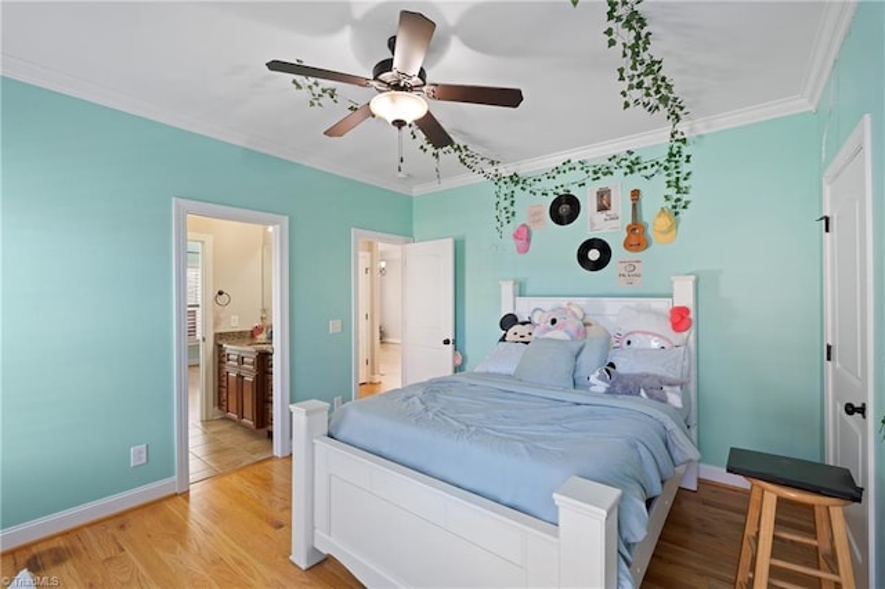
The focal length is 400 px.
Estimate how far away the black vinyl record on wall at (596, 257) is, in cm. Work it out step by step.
Opposite edges: (576, 254), (612, 254)
True span ≈ 31.3 cm
Span in pixels = 612 − 576 = 36 px
Depth = focal length × true span / span in pixels = 400 × 31.3 / 36 = 347.8 cm
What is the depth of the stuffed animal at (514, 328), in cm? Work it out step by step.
Opposite edges: (499, 327), (533, 327)
True span ≈ 29.3 cm
Span in pixels = 533 − 499 = 34 px
Depth = focal length × true span / span in pixels = 400 × 29.3 / 34 = 344.7 cm
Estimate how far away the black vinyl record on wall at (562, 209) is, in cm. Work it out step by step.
Opposite edges: (564, 193), (564, 226)
True span ≈ 30.1 cm
Span in pixels = 226 − 193 = 33 px
Depth = focal length × true span / span in pixels = 400 × 30.1 / 33 = 364.8 cm
